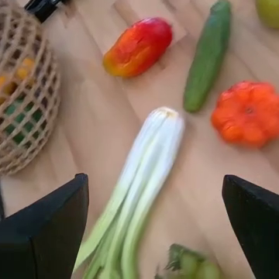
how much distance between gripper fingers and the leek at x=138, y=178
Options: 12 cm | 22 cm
22 cm

